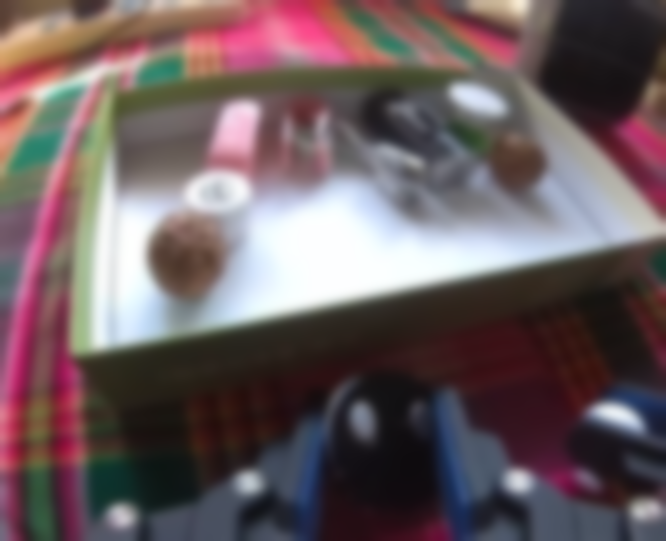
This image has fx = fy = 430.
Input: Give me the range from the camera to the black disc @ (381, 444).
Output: 10.1 centimetres
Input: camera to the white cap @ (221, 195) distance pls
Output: 15.6 centimetres
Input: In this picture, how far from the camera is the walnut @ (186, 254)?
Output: 13.3 centimetres
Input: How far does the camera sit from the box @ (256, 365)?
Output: 12.1 centimetres
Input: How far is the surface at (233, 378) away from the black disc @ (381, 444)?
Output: 4.9 centimetres
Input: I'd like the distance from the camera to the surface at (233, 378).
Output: 12.3 centimetres
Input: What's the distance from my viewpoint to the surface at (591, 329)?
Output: 15.8 centimetres
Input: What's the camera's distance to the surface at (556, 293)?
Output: 15.3 centimetres
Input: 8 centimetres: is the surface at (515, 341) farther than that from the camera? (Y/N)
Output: Y
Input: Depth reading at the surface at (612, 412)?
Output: 11.2 centimetres
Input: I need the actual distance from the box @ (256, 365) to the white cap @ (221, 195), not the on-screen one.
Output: 6.9 centimetres
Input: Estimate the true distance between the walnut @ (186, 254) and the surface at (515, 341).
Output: 12.2 centimetres
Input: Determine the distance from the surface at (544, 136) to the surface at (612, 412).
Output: 17.6 centimetres
